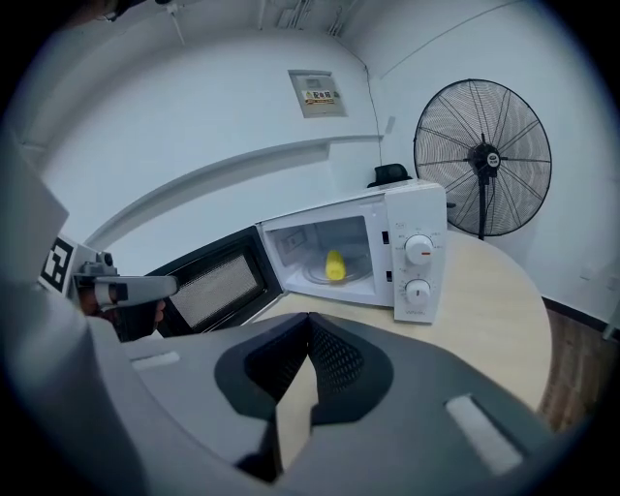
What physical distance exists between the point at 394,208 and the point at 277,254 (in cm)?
35.2

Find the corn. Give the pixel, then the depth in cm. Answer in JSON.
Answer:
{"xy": [336, 265], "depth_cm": 35.7}

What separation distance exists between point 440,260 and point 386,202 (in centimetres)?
11.6

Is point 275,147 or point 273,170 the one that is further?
point 273,170

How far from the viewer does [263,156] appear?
1093 mm

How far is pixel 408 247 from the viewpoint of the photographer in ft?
0.603

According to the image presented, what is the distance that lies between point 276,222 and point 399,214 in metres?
0.278

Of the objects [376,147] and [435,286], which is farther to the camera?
[376,147]

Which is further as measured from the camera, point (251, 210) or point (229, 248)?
point (251, 210)

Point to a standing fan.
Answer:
(482, 160)

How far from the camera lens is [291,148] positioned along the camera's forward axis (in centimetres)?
112.0

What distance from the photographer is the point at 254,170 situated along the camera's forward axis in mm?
1093

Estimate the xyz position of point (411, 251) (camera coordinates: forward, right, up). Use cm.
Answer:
(18.0, 14.0, -0.9)

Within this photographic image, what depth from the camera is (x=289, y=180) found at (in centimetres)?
121.0

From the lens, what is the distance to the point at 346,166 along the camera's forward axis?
1255 mm

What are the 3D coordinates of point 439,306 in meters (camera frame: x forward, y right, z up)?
(0.248, 0.285, -0.137)

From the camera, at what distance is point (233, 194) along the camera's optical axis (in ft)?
3.523

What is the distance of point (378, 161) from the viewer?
132.2 centimetres

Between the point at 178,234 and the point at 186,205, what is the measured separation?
0.248 m
